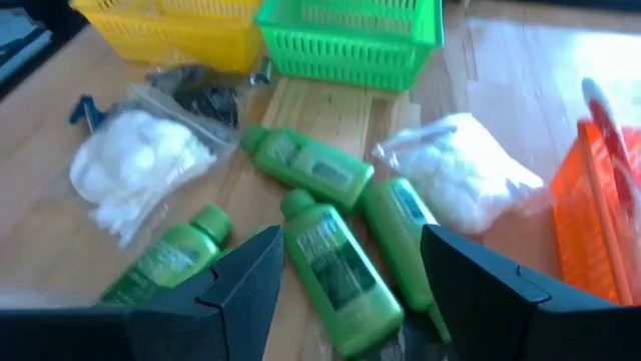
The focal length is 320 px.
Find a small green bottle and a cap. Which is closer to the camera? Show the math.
Small green bottle: pixel (187, 249), depth ≈ 17.9 cm
Cap: pixel (298, 201), depth ≈ 20.5 cm
Comparison: 17.9 < 20.5
Answer: small green bottle
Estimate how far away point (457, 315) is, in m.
0.08
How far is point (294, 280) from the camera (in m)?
0.19
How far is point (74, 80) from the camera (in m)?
0.29
